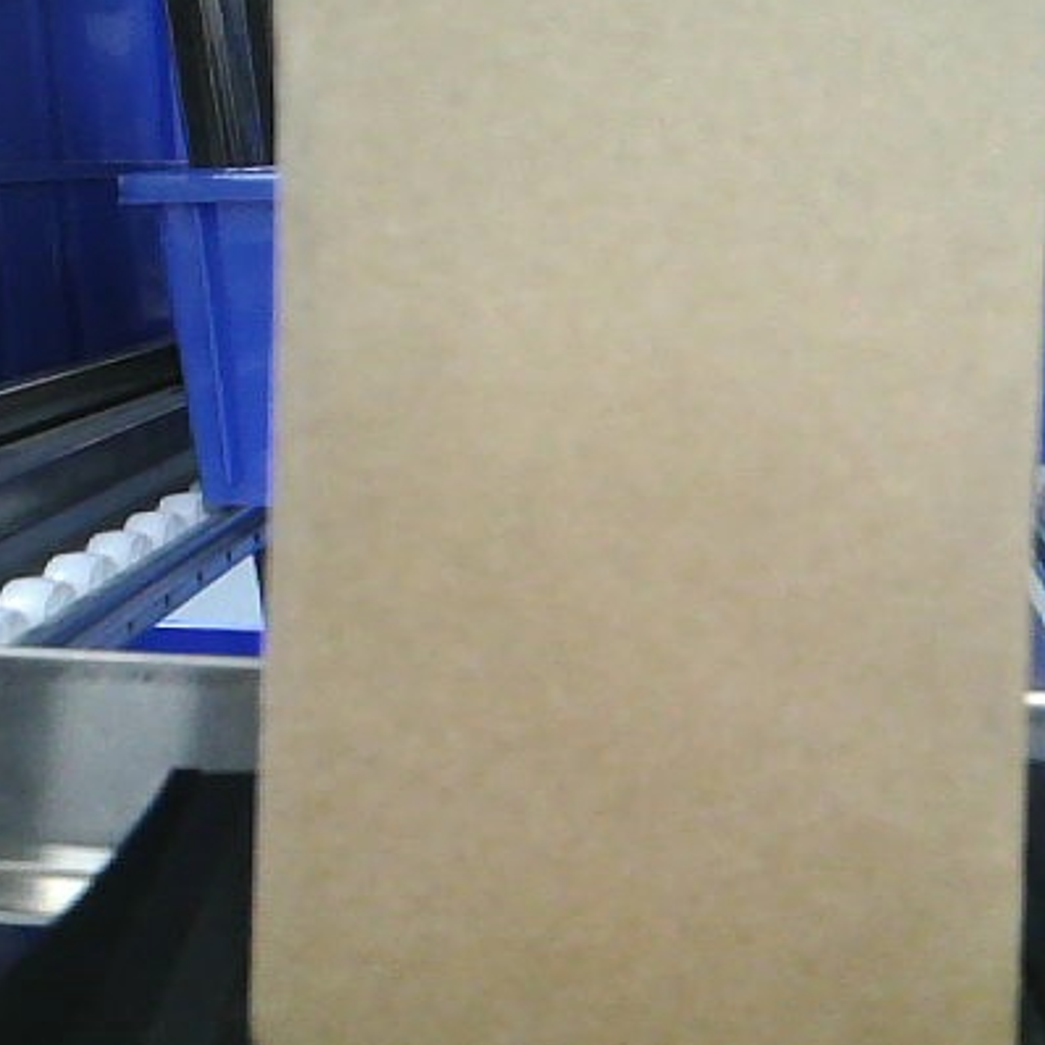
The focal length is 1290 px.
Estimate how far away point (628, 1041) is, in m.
0.083
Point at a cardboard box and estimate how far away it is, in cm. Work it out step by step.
Location: (662, 434)
Opposite edges: (271, 531), (1030, 544)
Size in the image = sqrt((1030 - 271)^2 + (544 - 531)^2) = 759 px
Physical size: about 4.8 cm
Distance = focal length * physical size / size in the image = 1290 * 4.8 / 759 = 8.2 cm
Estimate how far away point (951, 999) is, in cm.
8.2
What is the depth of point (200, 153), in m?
1.148
